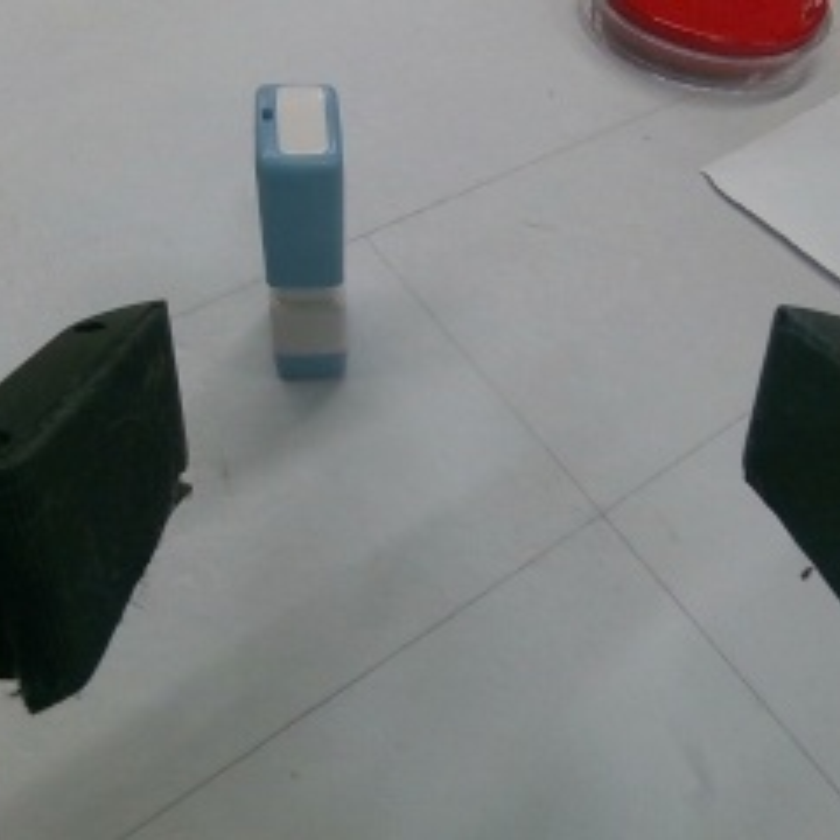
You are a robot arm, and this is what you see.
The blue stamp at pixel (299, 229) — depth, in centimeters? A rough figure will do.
In this image, the depth of the blue stamp at pixel (299, 229) is roughly 13 centimeters.

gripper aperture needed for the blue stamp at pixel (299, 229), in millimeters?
A gripper closing on the blue stamp at pixel (299, 229) needs an opening of about 13 millimeters.

